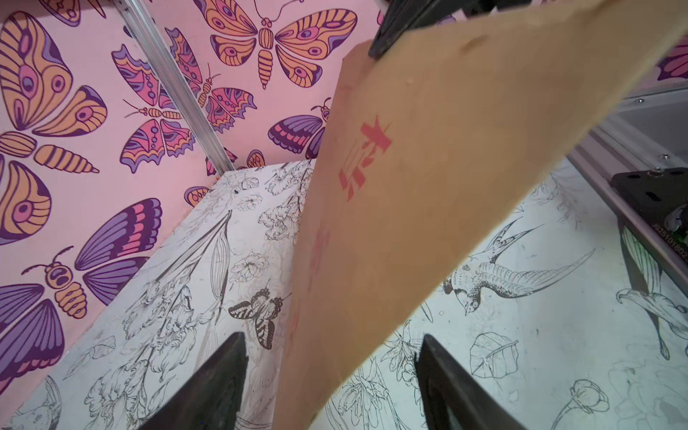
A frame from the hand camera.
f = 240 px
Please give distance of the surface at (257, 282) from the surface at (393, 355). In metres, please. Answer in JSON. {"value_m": 0.207}
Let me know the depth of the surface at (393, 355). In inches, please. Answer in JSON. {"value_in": 9.3}
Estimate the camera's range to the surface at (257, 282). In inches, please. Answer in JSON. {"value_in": 13.8}
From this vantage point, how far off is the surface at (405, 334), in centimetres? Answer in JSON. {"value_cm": 24.6}
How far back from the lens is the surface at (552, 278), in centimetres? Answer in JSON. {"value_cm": 24.5}
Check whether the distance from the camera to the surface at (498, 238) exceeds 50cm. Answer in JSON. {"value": false}
